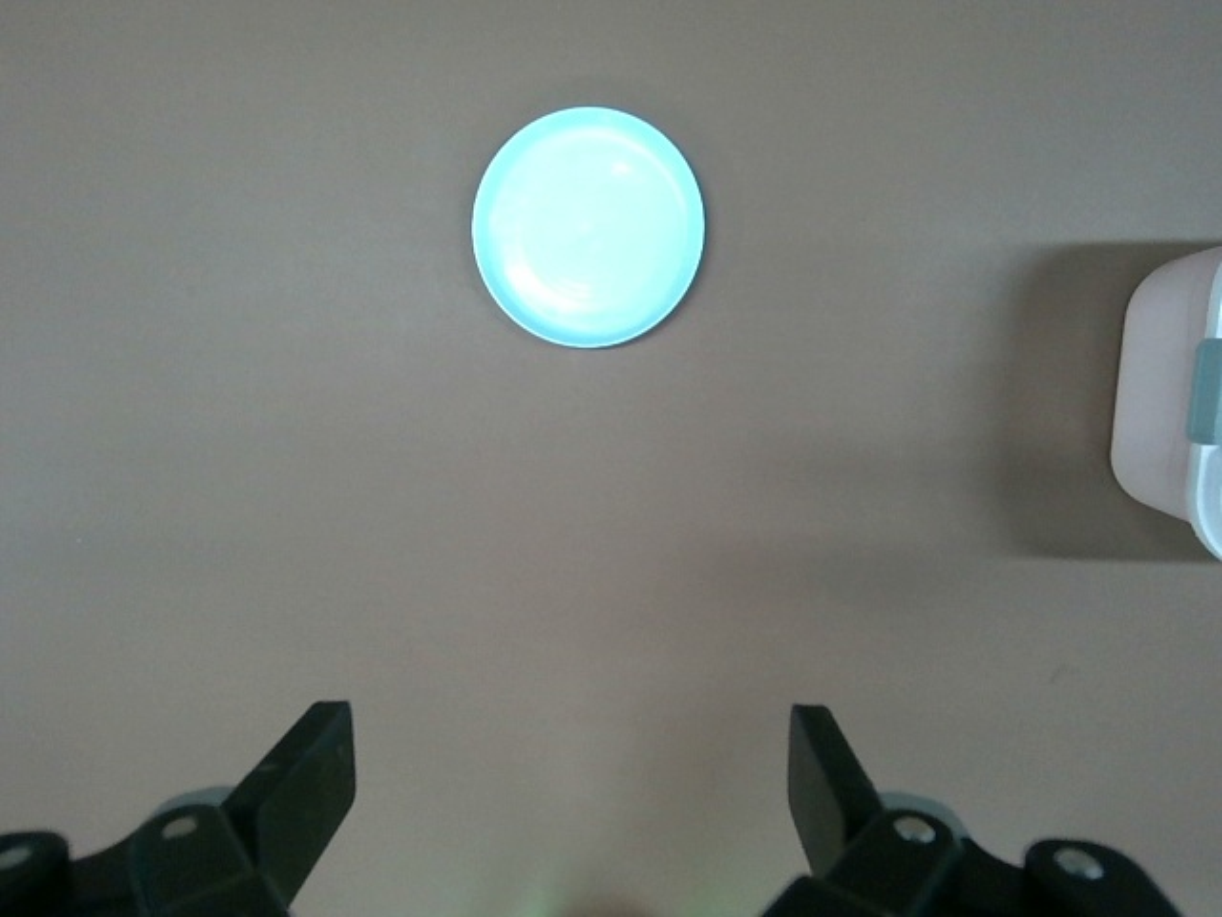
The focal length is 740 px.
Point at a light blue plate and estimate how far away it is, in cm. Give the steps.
Pixel: (587, 228)
Endpoints: (504, 311), (671, 144)
Span in pixels = √((671 − 504)² + (311 − 144)²) = 236 px
Real span ≈ 18.6 cm
Depth = focal length × real span / span in pixels = 740 × 18.6 / 236 = 58.3 cm
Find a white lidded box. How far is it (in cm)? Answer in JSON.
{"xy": [1169, 384], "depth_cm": 51.3}
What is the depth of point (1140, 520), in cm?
61.4
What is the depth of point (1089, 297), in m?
0.591
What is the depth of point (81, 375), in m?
0.649
